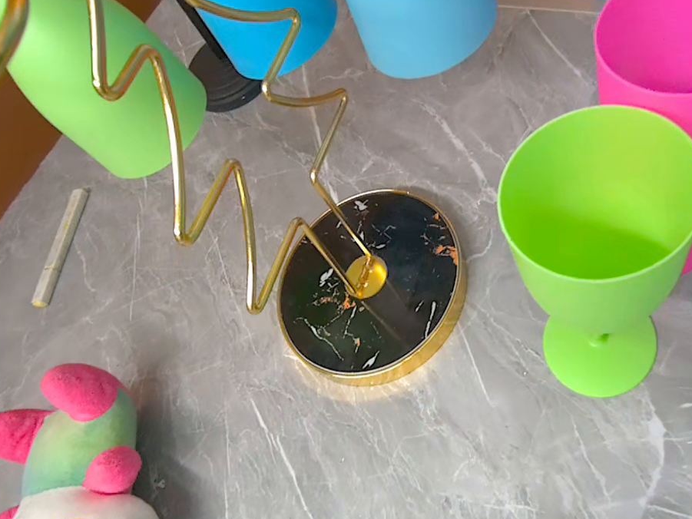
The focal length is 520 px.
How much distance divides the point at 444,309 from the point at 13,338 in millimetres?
451

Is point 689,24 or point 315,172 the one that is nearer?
point 689,24

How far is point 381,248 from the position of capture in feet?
1.37

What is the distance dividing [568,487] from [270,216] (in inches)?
13.56

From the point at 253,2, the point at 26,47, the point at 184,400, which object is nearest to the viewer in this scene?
the point at 26,47

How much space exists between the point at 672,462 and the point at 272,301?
33.0 centimetres

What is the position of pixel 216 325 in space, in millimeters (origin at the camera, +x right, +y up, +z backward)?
(-109, -56, -479)

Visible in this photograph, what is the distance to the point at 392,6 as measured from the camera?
0.918 ft

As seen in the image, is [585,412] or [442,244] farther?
[442,244]

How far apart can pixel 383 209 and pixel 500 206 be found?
221 mm

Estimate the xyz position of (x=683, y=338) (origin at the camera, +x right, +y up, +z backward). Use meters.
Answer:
(0.223, -0.049, -0.306)

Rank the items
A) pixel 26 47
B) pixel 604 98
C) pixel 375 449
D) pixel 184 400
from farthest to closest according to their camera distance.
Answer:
1. pixel 184 400
2. pixel 375 449
3. pixel 26 47
4. pixel 604 98

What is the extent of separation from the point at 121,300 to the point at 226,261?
0.371 feet

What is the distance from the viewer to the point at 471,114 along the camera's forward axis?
471mm

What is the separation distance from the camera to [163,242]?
1.829 ft

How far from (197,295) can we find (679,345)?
0.41 metres

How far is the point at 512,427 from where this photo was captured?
1.076 feet

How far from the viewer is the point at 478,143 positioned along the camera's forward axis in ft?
1.49

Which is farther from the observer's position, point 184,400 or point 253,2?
point 184,400

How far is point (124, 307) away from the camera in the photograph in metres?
0.54

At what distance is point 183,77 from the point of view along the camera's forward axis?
35.8 centimetres

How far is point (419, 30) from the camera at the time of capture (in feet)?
0.94

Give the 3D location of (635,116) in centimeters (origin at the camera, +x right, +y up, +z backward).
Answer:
(12.7, 5.9, -21.2)
